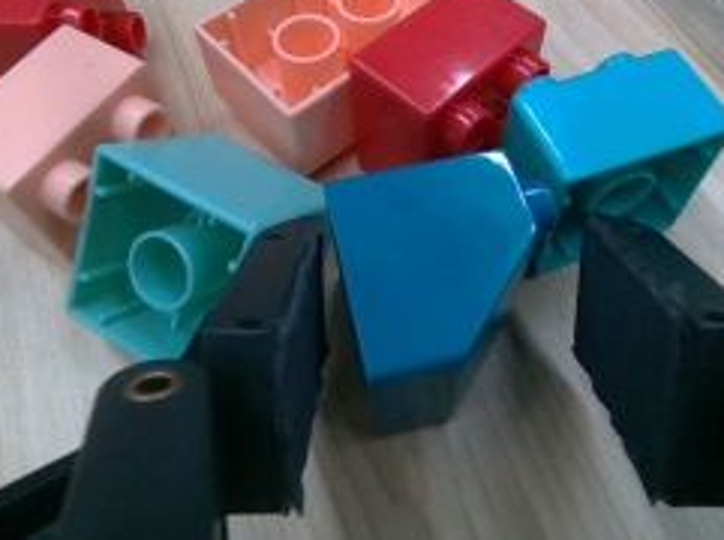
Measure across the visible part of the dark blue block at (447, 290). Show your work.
Actual size ≈ 2.1 cm
Endpoints: (350, 310), (518, 277)
Apparent size = sqrt((518 - 350)^2 + (310 - 277)^2) = 171 px
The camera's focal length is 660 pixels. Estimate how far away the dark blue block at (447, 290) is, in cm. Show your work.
Depth = focal length * actual size / apparent size = 660 * 2.1 / 171 = 8.1 cm
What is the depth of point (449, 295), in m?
0.08
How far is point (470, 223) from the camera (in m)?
0.08
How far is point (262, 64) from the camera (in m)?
0.14
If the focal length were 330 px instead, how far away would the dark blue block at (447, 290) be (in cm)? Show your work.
Depth = focal length * actual size / apparent size = 330 * 2.1 / 171 = 4.1 cm
